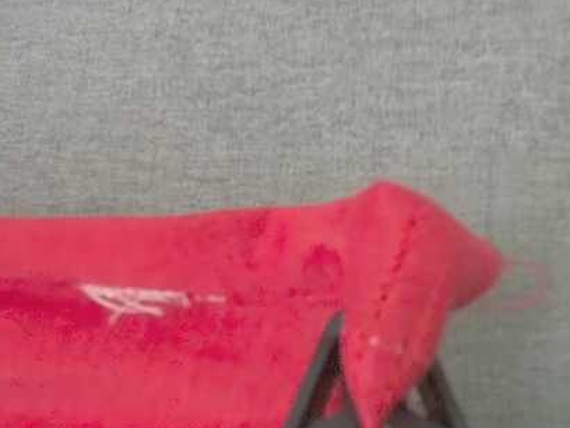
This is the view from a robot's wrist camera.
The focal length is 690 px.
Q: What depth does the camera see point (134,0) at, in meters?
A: roughly 0.215 m
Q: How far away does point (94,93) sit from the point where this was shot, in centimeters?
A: roughly 20.6 cm
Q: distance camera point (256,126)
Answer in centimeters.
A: roughly 18.4 cm
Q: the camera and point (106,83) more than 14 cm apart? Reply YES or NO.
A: YES
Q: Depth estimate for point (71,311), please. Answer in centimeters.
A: roughly 17.8 cm
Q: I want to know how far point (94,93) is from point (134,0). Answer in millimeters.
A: roughly 31 mm
